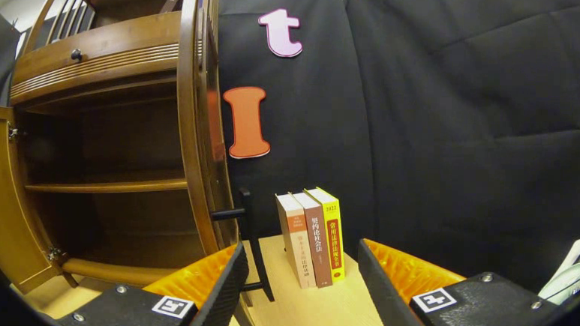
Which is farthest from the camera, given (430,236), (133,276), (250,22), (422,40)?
(250,22)

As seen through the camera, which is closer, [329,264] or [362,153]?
[329,264]

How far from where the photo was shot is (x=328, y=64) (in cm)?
101.6

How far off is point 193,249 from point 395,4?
1.365 m

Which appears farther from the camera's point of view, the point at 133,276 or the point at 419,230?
the point at 419,230

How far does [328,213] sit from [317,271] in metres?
0.194

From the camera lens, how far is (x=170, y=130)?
2.547 feet

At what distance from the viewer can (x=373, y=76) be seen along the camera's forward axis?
3.307 ft

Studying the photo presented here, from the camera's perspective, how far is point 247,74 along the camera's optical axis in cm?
95.3

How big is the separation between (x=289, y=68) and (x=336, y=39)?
1.022 feet

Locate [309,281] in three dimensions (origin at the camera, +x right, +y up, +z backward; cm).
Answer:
(4.9, -36.6, -57.6)

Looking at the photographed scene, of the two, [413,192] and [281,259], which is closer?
[281,259]

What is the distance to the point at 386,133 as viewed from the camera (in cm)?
99.6

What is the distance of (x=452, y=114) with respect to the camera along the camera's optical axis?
66.2cm

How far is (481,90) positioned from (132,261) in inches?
48.95

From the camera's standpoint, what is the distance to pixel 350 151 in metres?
1.063

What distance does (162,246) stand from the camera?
717 millimetres

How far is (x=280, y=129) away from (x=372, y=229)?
0.709m

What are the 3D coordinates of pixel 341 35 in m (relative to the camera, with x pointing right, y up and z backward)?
(0.257, 0.710, -1.009)

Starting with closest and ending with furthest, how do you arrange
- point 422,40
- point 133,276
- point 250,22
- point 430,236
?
point 133,276 < point 422,40 < point 430,236 < point 250,22

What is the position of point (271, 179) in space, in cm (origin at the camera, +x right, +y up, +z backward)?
(-7.7, -8.1, -101.9)

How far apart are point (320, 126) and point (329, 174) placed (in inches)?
9.72

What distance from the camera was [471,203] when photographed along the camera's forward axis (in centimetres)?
62.1
